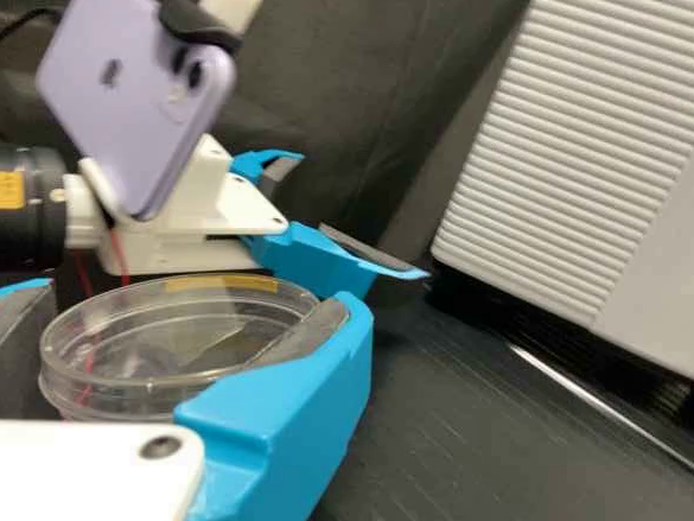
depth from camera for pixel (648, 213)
The distance from the camera to pixel (648, 213) is 34.0 cm.
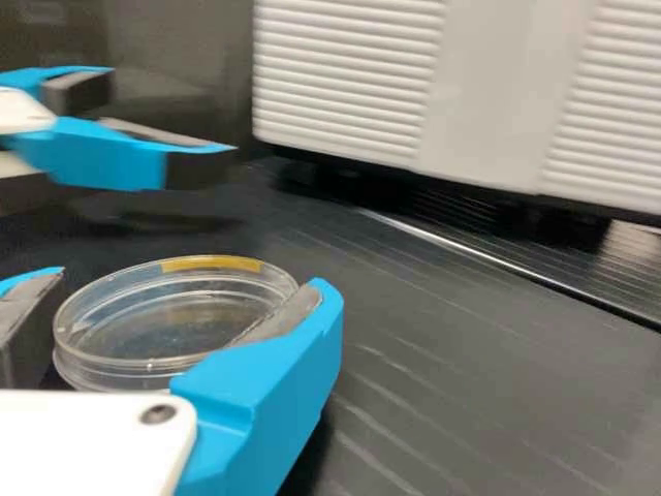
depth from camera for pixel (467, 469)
The distance from the camera to pixel (467, 469) is 14.4 cm.
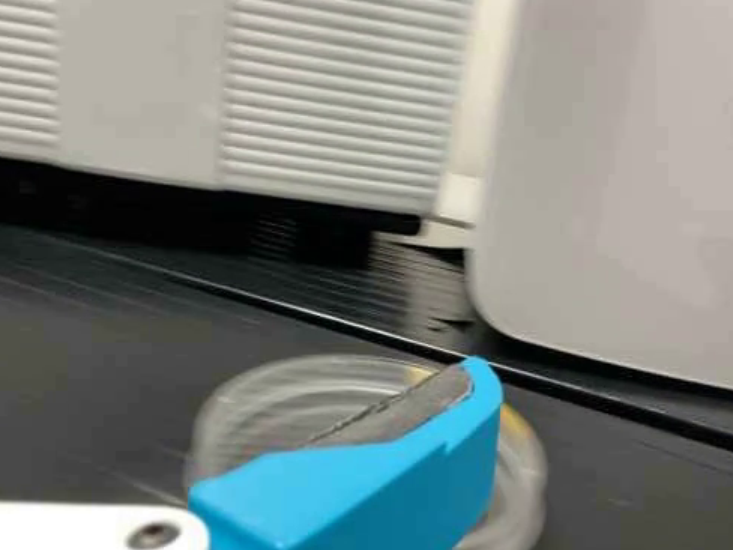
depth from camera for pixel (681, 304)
The distance from the camera to pixel (681, 304) is 26.8 cm.
